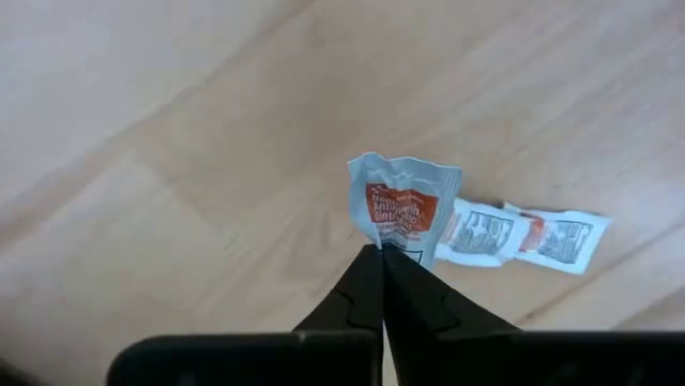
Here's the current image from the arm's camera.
Input: Tell me the distance from the viewpoint to the orange-red printed panel @ (404,207).
Output: approximately 0.110 m
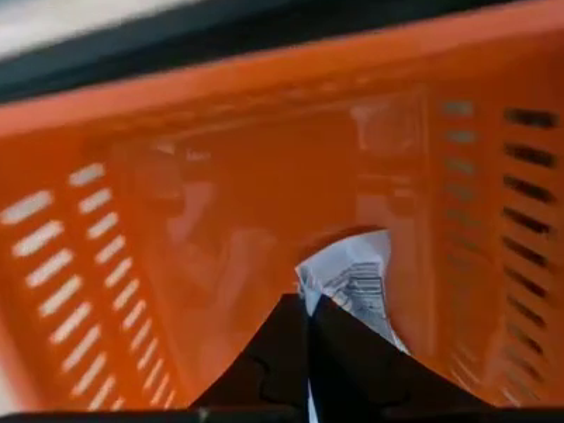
Input: Tell me the distance from the viewpoint to the white printed sachet @ (352,295).
Output: approximately 0.136 m
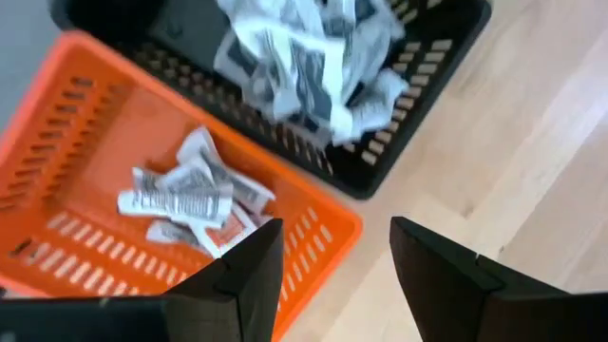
Input: Tell me the distance from the viewpoint to the orange bin @ (104,142).
Output: approximately 0.173 m
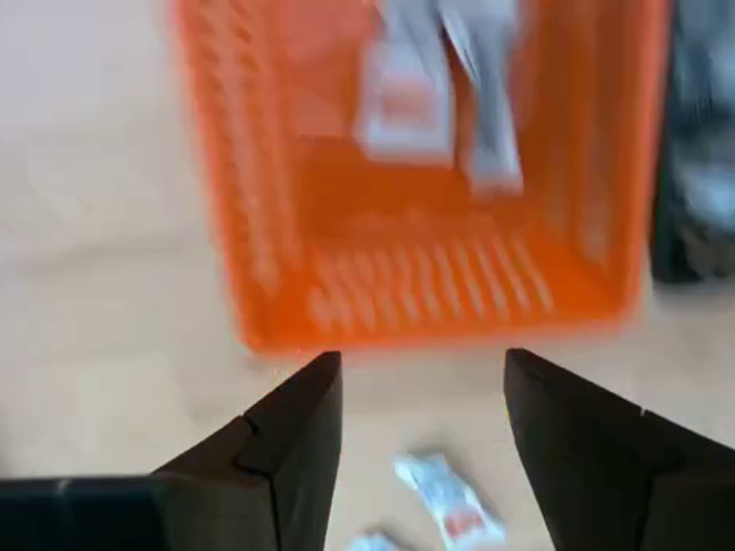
Input: Tell me the distance from the viewpoint to the orange bin @ (415,182).
Output: approximately 0.178 m
